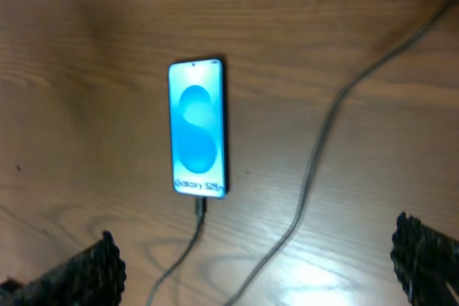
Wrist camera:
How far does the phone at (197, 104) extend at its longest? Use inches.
Roughly 6.2 inches.
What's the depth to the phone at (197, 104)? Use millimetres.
316 millimetres.
